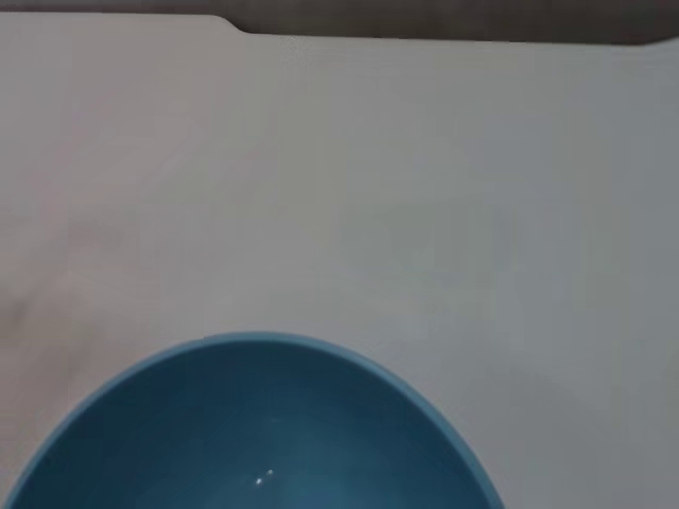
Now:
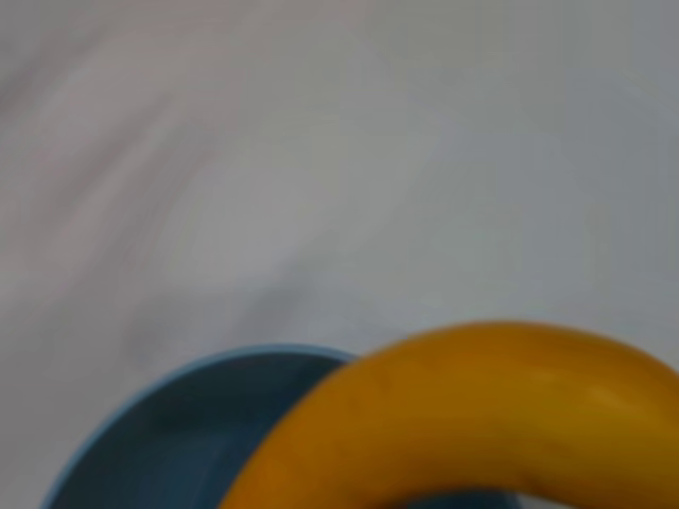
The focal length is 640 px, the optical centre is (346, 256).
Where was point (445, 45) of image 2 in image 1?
[266, 221]
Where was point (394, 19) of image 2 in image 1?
[226, 209]
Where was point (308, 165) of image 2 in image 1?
[168, 333]
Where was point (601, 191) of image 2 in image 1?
[395, 306]
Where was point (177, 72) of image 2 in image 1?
[57, 282]
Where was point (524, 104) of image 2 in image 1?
[330, 252]
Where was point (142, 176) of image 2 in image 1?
[31, 372]
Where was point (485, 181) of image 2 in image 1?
[309, 316]
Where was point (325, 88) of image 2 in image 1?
[177, 270]
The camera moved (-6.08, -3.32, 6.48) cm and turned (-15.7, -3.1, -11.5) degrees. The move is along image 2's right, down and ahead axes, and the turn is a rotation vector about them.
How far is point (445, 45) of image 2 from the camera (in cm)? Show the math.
Same point in image 1: (266, 221)
Lens distortion: small
With the camera's turn undone = (266, 221) rotated by (15.7, 3.1, 11.5) degrees = (325, 27)
Disparity in x = 325 - 445 = -120 px
Pixels from centre = 325 - 346 = -21 px
Depth = (focal length * move right - pixels from centre * move ahead) / disparity = (640 * (-6.08) - (-21) * 6.48) / (-120) = (-3891.2 - (-136.08)) / (-120) = -3755.12 / (-120) = 31.3 cm
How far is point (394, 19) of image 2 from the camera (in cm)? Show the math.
Same point in image 1: (226, 209)
Lens distortion: small
With the camera's turn undone = (226, 209) rotated by (15.7, 3.1, 11.5) degrees = (286, 5)
Disparity in x = 286 - 394 = -108 px
Pixels from centre = 286 - 346 = -60 px
Depth = (focal length * move right - pixels from centre * move ahead) / disparity = (640 * (-6.08) - (-60) * 6.48) / (-108) = (-3891.2 - (-388.8)) / (-108) = -3502.4 / (-108) = 32.4 cm
